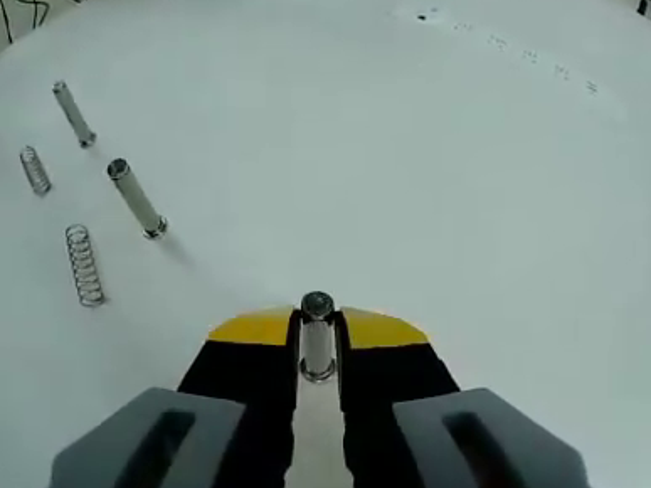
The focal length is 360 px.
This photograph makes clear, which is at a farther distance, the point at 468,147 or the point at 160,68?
the point at 160,68

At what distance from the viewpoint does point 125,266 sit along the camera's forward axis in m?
0.19

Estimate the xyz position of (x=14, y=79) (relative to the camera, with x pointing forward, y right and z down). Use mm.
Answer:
(292, -404, -186)

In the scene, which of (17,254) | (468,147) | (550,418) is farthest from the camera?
(468,147)

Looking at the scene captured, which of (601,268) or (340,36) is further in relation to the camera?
(340,36)

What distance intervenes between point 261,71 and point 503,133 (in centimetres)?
22.7

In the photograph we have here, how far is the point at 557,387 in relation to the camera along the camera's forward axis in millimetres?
157

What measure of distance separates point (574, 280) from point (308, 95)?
0.25 meters

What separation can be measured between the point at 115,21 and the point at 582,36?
2.408 feet

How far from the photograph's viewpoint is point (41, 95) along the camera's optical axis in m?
0.28

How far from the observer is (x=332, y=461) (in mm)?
143

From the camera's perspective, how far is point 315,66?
308 mm

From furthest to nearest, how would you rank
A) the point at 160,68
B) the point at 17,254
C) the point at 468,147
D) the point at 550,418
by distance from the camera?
the point at 160,68
the point at 468,147
the point at 17,254
the point at 550,418

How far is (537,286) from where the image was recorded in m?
0.19

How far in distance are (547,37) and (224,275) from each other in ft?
1.70

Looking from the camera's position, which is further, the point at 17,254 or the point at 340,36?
the point at 340,36

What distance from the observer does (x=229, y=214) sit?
0.701ft

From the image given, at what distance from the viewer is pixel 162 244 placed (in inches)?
7.84

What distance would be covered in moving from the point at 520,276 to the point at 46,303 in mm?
288

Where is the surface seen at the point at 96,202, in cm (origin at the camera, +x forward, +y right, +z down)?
(21.1, -15.8, -2.2)

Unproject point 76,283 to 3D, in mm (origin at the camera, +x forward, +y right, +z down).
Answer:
(179, -149, 32)

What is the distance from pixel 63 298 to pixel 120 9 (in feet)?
1.48

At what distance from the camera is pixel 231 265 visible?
196mm
